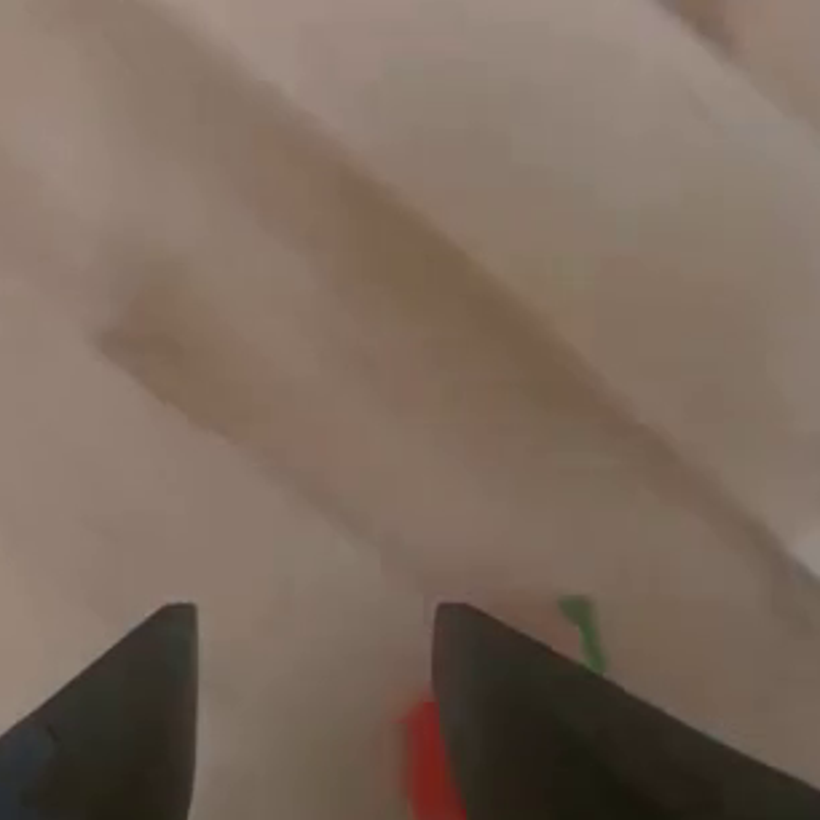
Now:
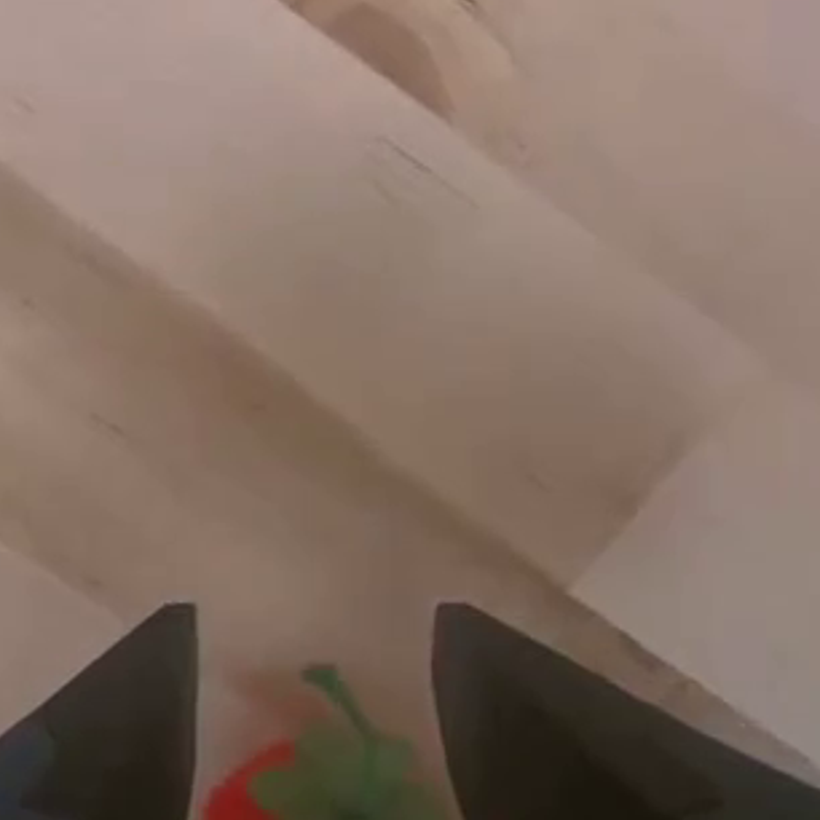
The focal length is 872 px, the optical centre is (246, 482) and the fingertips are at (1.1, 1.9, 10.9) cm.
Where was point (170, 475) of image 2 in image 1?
[396, 401]
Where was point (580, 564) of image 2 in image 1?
[802, 522]
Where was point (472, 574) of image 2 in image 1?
[689, 523]
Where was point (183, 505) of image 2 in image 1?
[405, 430]
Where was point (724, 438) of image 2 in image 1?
out of view
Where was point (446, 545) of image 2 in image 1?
[666, 492]
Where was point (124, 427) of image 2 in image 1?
[357, 351]
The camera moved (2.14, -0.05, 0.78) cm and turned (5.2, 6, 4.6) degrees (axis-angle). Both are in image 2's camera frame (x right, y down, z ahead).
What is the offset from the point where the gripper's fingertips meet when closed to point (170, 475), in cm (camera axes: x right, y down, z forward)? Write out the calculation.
Match in image 1: (396, 401)
Lens distortion: small
With the camera's turn undone = (396, 401) rotated by (-5.2, -6, -4.6) degrees = (299, 473)
Parallax in x = 299 - 170 = 129 px
Pixels from centre = 299 - 246 = 53 px
Depth = (focal length * move right - pixels from centre * move ahead) / parallax = (872 * 2.14 - 53 * 0.78) / 129 = (1866.08 - 41.34) / 129 = 1824.74 / 129 = 14.1 cm
Right of the camera = (x - centre x) * depth / focal length = (170 - 246) * 14.1 / 872 = -1.2 cm
Down from the camera = (y - centre y) * depth / focal length = (475 - 482) * 14.1 / 872 = -0.1 cm
Offset = (right, down, depth) - fingertips = (-1.2, -0.1, 14.1) - (1.1, 1.9, 10.9) = (-2.3, -2.0, 3.2) cm
Would closing now pinch that exact spot? no
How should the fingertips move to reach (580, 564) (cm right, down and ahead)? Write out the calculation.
Match in image 1: (802, 522)
Lens distortion: small
With the camera's turn undone = (802, 522) rotated by (-5.2, -6, -4.6) degrees = (688, 558)
Parallax in x = 688 - 580 = 108 px
Pixels from centre = 688 - 246 = 442 px
Depth = (focal length * move right - pixels from centre * move ahead) / parallax = (872 * 2.14 - 442 * 0.78) / 108 = (1866.08 - 344.76) / 108 = 1521.32 / 108 = 14.1 cm
Right of the camera = (x - centre x) * depth / focal length = (580 - 246) * 14.1 / 872 = 5.4 cm
Down from the camera = (y - centre y) * depth / focal length = (564 - 482) * 14.1 / 872 = 1.3 cm
Offset = (right, down, depth) - fingertips = (5.4, 1.3, 14.1) - (1.1, 1.9, 10.9) = (4.3, -0.6, 3.2) cm
Would closing now pinch that exact spot? no
